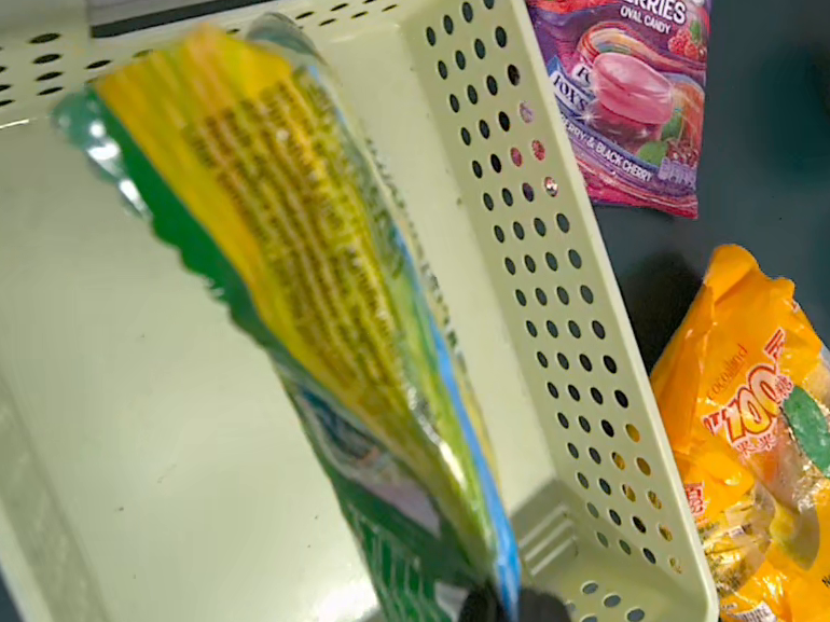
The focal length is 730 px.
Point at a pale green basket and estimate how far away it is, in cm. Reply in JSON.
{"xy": [151, 500], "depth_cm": 26.0}
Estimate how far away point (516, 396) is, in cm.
34.7
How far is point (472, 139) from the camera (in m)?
0.317
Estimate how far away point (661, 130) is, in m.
0.384
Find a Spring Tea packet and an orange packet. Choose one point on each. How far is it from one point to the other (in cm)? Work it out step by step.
Spring Tea packet: pixel (381, 411), depth ~ 8.4 cm
Orange packet: pixel (790, 469), depth ~ 37.9 cm
Offset in the image plane ~ 18.7 cm
Depth offset = 37.9 - 8.4 = 29.5 cm
Straight-line distance = sqrt(offset in the image plane**2 + depth offset**2) = sqrt(18.7**2 + 29.5**2) = 34.9 cm
